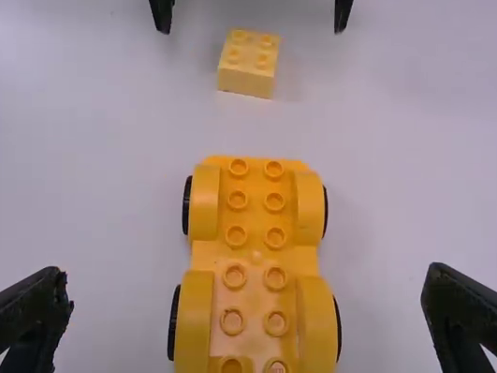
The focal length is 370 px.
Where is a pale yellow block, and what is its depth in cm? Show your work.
Location: (251, 53)
Endpoints: (243, 93), (253, 31)
Apparent size = √((253 - 243)² + (93 - 31)²) = 63 px
Actual size ≈ 3.9 cm
Depth = focal length × actual size / apparent size = 370 × 3.9 / 63 = 22.9 cm
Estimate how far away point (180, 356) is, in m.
0.12
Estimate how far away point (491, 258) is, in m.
0.18
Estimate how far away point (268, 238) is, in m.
0.15
